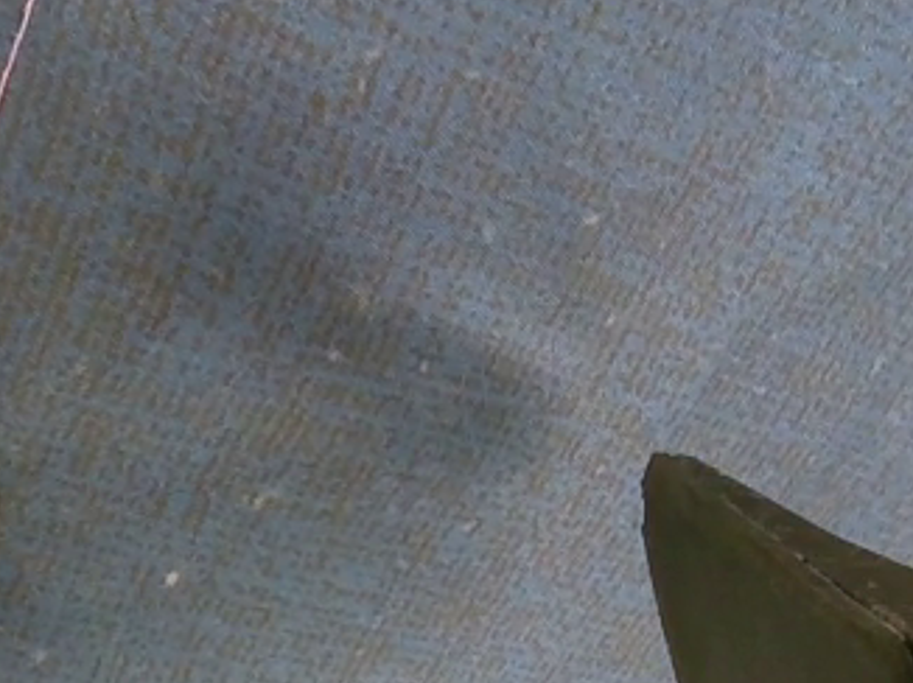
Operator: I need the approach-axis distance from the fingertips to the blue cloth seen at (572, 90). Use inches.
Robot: 1.4 in or so.
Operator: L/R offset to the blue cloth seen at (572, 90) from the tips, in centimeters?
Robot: I'd say 3.5 cm to the right.
